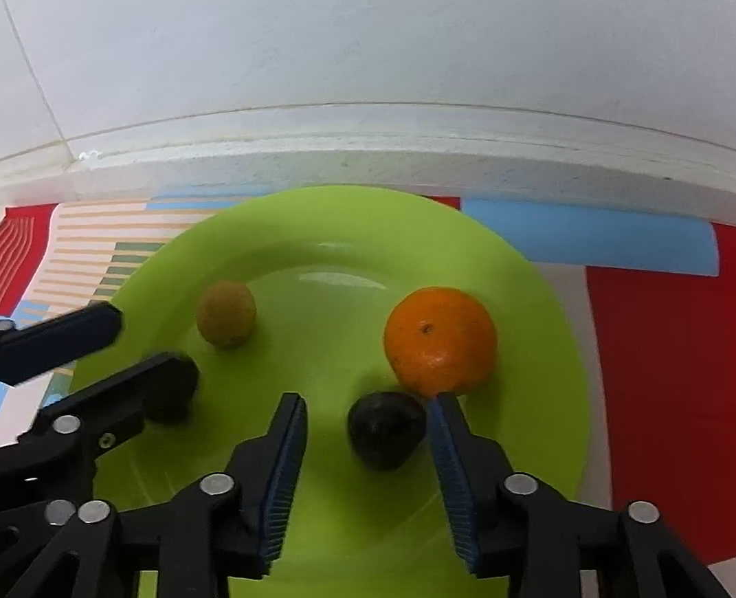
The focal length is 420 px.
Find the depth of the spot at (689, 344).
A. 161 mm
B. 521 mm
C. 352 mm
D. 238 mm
A.
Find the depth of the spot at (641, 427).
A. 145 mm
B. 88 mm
A.
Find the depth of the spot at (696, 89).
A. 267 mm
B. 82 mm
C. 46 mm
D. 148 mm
D.
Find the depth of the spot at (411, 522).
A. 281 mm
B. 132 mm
B.
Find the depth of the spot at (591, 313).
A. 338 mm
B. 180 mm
B.
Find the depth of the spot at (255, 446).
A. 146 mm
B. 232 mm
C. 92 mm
C.
